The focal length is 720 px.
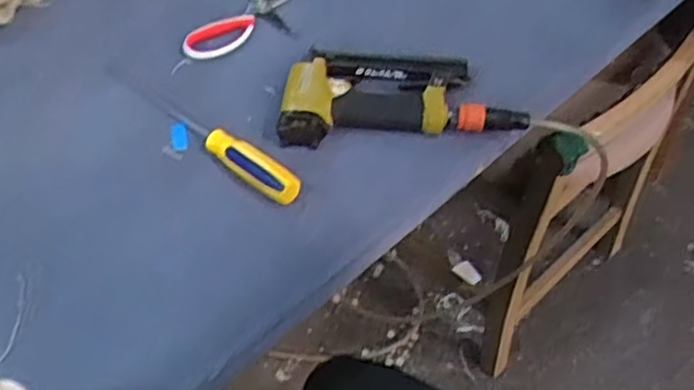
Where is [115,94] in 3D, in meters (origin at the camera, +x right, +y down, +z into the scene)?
(-0.250, -0.108, 0.778)

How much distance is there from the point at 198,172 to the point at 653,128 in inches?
25.13

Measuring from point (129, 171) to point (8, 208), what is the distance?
4.87 inches

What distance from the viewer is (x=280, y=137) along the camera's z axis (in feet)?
2.383

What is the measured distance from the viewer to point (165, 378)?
2.341ft

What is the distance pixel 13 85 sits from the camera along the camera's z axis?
76.3 cm

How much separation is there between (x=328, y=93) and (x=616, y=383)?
885 mm

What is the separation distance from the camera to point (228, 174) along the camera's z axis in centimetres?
71.9

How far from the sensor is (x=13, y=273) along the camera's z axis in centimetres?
67.5

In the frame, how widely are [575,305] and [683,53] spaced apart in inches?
22.37

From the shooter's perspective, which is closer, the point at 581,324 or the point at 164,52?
the point at 164,52

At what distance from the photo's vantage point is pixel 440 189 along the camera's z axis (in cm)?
72.9

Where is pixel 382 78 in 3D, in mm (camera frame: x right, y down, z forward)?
(38, -125, 773)

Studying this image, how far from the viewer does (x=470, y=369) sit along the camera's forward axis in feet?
4.486

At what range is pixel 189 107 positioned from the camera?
0.784 m

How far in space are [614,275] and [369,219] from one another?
0.903 metres

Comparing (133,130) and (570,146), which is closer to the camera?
(133,130)

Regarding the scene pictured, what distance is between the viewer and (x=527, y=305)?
1.360 meters

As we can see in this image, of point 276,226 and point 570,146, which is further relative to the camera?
point 570,146

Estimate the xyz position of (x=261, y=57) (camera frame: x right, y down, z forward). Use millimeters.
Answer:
(-102, -164, 856)

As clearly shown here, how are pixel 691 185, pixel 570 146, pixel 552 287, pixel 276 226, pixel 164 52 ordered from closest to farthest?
pixel 276 226 → pixel 164 52 → pixel 570 146 → pixel 552 287 → pixel 691 185

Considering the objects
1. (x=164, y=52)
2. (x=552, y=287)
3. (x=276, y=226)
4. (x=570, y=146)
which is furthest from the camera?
(x=552, y=287)
